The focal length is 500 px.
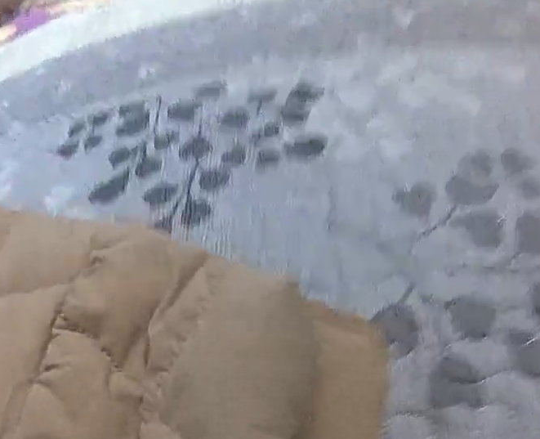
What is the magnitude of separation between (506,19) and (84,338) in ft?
1.384

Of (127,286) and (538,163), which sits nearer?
(127,286)

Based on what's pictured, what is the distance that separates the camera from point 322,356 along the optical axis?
0.147 metres

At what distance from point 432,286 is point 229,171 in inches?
5.32

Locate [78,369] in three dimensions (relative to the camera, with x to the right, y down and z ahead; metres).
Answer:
(-0.063, 0.048, 0.151)

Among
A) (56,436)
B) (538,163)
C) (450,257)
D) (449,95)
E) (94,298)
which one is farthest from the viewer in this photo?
(449,95)

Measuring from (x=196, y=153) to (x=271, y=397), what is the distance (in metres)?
0.210

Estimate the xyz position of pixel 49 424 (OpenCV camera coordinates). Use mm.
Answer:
(-70, 62, 137)

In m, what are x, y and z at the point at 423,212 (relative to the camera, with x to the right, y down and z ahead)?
(0.075, -0.006, 0.238)

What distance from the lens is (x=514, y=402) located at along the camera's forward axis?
16.5 cm

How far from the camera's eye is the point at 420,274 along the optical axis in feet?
0.700

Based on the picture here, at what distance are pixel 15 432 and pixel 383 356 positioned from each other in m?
0.123

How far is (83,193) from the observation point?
1.016 ft

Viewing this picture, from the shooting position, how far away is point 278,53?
38.6 cm

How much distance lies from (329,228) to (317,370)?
0.110 m

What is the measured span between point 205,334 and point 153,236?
0.060 metres

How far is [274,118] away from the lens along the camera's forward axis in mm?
318

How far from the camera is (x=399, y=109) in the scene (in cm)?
30.2

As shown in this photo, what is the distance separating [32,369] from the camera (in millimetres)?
152

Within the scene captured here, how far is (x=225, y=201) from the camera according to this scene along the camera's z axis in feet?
0.893

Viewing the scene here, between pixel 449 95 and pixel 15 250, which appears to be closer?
pixel 15 250

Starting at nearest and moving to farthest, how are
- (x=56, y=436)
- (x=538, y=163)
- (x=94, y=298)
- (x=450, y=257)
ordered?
(x=56, y=436) → (x=94, y=298) → (x=450, y=257) → (x=538, y=163)

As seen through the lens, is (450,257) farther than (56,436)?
Yes
